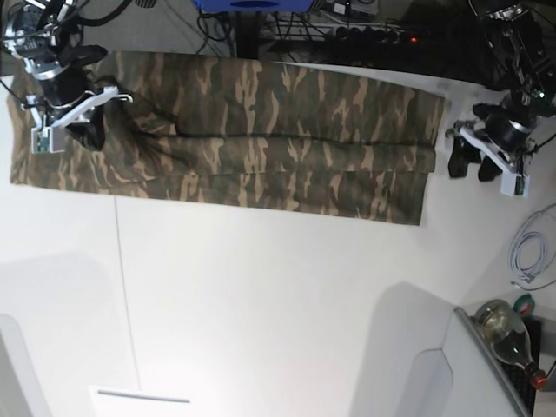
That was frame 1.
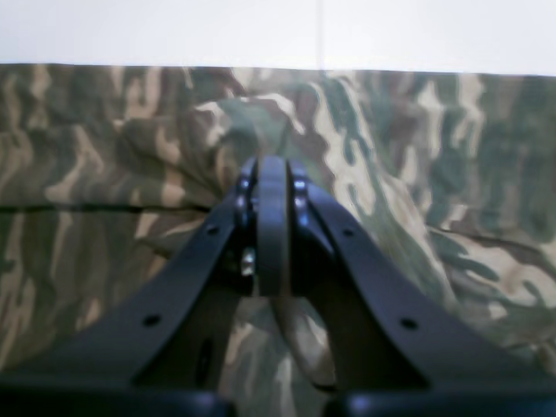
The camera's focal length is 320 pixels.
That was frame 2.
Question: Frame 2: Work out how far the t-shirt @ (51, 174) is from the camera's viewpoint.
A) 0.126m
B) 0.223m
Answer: B)

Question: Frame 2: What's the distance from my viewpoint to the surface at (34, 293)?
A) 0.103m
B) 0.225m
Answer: B)

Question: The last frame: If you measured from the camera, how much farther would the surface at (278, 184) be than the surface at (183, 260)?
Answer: 0.024m

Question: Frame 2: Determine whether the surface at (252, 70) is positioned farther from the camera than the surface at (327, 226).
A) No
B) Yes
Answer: B)

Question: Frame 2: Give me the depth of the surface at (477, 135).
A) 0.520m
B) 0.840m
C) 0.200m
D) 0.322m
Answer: C)

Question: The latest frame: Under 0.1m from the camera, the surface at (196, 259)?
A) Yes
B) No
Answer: A)

